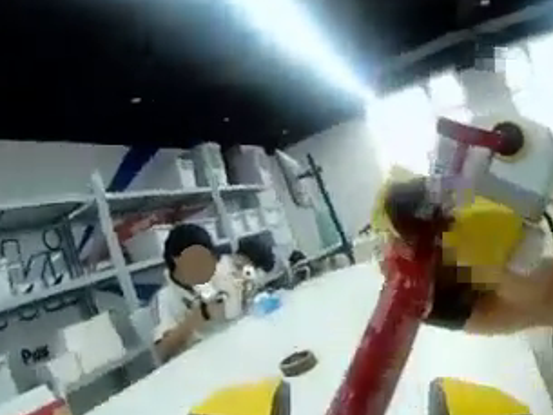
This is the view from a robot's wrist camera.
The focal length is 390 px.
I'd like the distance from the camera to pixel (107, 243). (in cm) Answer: 254.4 cm
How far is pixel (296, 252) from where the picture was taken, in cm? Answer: 490.8 cm
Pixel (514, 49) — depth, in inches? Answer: 166.9 in
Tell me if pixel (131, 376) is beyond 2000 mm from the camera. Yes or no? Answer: Yes
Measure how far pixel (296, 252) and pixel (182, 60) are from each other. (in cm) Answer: 282.6 cm
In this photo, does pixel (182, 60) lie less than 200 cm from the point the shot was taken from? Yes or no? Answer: No
